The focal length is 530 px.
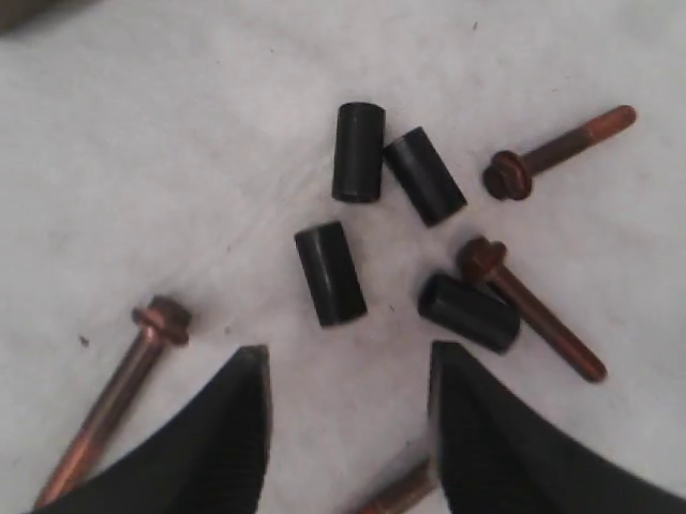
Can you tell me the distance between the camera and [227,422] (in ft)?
0.274

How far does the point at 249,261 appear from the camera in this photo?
0.616 ft

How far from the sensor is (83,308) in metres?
0.175

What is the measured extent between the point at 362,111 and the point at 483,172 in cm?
5.4

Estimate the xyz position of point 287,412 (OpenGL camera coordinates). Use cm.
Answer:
(-2.0, -6.3, -18.7)

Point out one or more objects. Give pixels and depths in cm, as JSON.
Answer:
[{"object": "black sleeve", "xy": [329, 273], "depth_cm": 17.7}]

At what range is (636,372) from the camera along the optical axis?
8.66 inches

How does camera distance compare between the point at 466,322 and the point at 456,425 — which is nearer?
the point at 456,425

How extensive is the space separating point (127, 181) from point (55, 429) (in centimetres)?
8.3

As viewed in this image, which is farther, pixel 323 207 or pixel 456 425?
pixel 323 207

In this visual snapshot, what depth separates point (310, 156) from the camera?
0.642 feet

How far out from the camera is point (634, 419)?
0.219 metres

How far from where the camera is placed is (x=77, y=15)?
0.182 metres

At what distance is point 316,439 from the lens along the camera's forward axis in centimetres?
18.9

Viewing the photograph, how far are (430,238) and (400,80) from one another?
62 mm

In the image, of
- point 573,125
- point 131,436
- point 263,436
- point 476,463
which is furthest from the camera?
point 573,125

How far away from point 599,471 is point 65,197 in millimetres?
170

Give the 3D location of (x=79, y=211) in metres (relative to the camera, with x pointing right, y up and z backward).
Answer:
(-0.087, 0.008, -0.177)
